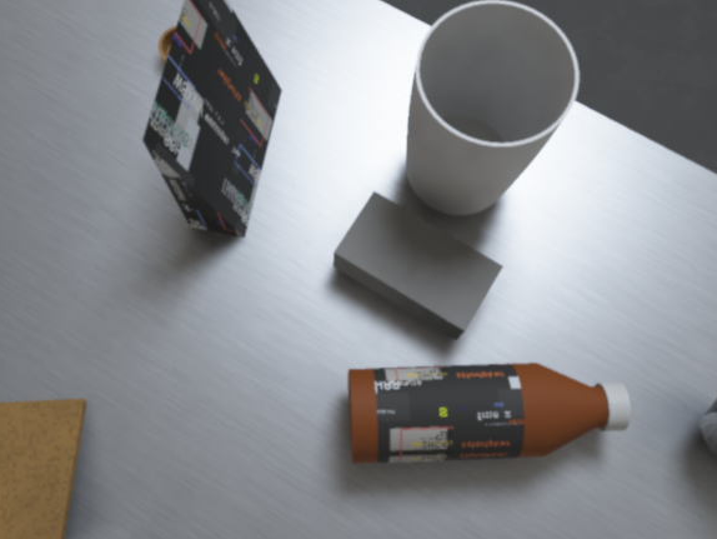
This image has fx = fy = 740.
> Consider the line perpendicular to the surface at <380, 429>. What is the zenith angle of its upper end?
22 deg.
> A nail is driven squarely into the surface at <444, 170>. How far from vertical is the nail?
87 deg.
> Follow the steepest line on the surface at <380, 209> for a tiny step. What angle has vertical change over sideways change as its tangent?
0 deg.
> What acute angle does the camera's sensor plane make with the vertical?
74 deg.
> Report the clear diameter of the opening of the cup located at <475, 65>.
9 centimetres.
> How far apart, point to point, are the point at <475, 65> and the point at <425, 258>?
13 centimetres.
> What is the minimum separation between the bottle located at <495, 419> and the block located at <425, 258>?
2 centimetres.
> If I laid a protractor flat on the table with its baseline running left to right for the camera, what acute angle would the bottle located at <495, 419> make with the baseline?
3 deg.
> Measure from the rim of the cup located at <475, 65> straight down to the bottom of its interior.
12 centimetres.
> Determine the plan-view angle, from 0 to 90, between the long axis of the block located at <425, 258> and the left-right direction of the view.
32 deg.
